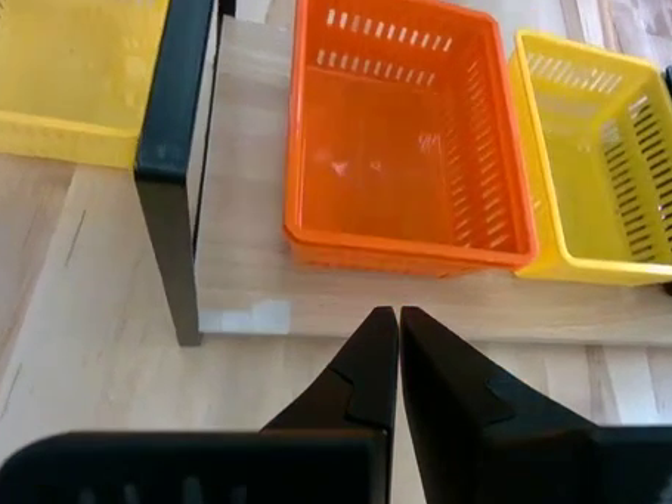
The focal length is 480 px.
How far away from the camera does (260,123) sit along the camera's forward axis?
27.6 centimetres

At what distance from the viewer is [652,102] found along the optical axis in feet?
1.009

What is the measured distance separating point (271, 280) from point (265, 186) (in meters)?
0.053

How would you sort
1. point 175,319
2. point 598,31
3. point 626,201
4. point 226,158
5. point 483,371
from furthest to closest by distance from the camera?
1. point 598,31
2. point 626,201
3. point 226,158
4. point 175,319
5. point 483,371

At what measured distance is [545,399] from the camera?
0.211 ft

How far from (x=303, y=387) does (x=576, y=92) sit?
0.262m

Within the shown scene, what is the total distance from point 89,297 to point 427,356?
0.762ft

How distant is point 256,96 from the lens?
0.283m

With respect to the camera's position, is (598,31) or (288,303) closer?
(288,303)

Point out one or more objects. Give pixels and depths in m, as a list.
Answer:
- red basket (400, 136): 0.287 m

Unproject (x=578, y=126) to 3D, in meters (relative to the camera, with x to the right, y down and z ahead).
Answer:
(0.175, -0.091, 0.338)

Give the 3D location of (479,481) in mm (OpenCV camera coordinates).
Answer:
(18, 28, 57)

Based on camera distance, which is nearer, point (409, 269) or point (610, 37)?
point (409, 269)

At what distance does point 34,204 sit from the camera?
0.272 m

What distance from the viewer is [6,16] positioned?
309 mm

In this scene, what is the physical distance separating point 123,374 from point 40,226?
94mm

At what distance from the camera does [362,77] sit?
0.296 m

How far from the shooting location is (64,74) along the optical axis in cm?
30.5
